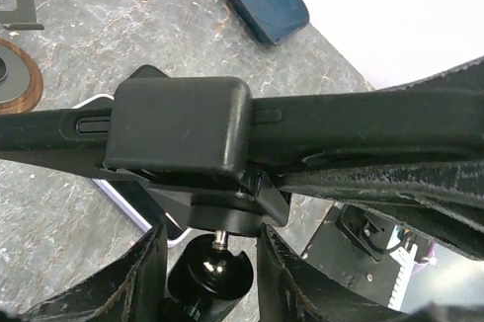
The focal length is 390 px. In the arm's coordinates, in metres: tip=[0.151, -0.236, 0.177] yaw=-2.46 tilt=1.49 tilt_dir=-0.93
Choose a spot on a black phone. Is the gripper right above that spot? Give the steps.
Black phone: at (153, 206)
Where the gripper would land: (211, 234)
Error right in the picture ≈ 0.027 m (as if seen from straight overhead; perspective puts the point's pixel left of the landing spot)
Error up in the picture ≈ 0.106 m
Picture right, in the arm's axes = (cos(yaw), sin(yaw)) = (cos(-2.46), sin(-2.46)) = (-0.777, -0.630)
Picture up, in the arm's axes = (-sin(yaw), cos(yaw)) = (0.630, -0.777)
Move = error right · picture right + error up · picture up = 0.027 · (-0.777, -0.630) + 0.106 · (0.630, -0.777) = (0.046, -0.099) m
New position = tip + move = (0.151, -0.236) + (0.046, -0.099) = (0.197, -0.335) m
Distance to move = √(0.046² + (-0.099)²) = 0.109 m
Lined up (within 0.02 m)? 0.109 ≥ 0.02, so no
